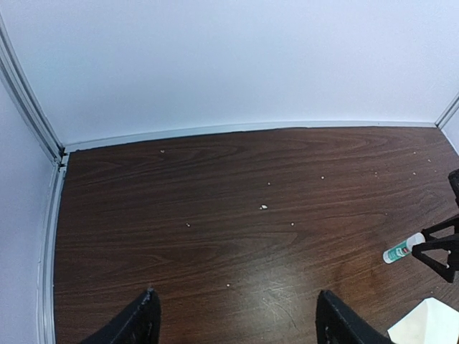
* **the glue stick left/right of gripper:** right
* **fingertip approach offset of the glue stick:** 18.1 cm
